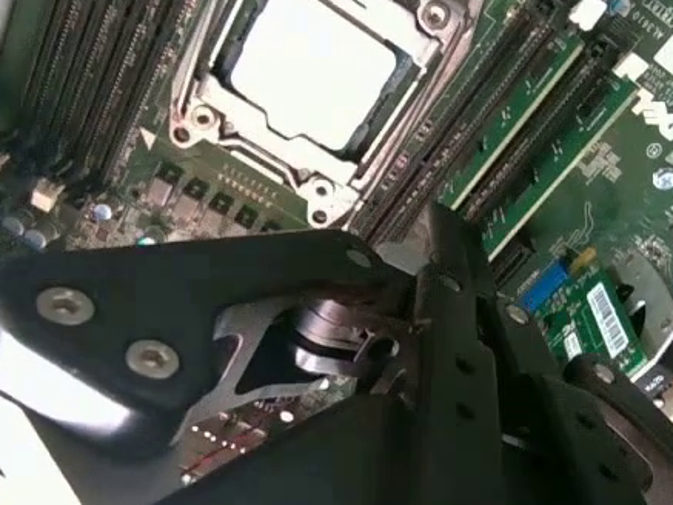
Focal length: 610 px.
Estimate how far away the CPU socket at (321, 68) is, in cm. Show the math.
Real span ~ 8.0 cm
Opposite edges: (195, 16), (429, 113)
Span in the image = sqrt((429 - 195)**2 + (113 - 16)**2) = 253 px
Depth = focal length * real span / span in the image = 610 * 8.0 / 253 = 19.3 cm
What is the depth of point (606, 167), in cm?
21.3
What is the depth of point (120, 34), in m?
0.195
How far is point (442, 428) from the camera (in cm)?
8.0
